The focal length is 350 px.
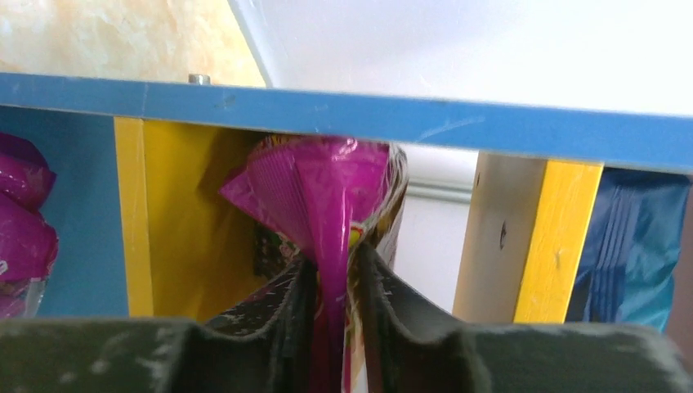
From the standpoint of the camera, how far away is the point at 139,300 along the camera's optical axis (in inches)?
5.27

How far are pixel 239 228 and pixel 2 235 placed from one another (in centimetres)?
9.7

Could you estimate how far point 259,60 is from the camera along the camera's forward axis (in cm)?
45.8

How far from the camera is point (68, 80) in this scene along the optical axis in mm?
122

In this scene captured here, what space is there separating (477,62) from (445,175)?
0.759ft

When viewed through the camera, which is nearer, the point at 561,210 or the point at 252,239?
the point at 561,210

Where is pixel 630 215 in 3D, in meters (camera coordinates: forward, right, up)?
(0.118, 0.096, -0.006)

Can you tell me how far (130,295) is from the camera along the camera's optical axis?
0.135 m

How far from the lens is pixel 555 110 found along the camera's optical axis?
82mm

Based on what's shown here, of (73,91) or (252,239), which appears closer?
(73,91)

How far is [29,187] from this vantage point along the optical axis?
159 mm

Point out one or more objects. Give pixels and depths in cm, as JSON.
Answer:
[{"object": "purple candy bag", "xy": [319, 188], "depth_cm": 11.3}, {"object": "shelf", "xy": [409, 119], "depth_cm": 9.2}]

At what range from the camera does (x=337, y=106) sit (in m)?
0.096

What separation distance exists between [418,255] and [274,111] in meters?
0.562

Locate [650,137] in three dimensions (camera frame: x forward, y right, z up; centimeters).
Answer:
(7.9, 6.8, 1.4)

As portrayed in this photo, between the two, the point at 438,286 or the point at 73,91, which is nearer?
the point at 73,91

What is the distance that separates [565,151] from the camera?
0.272 ft
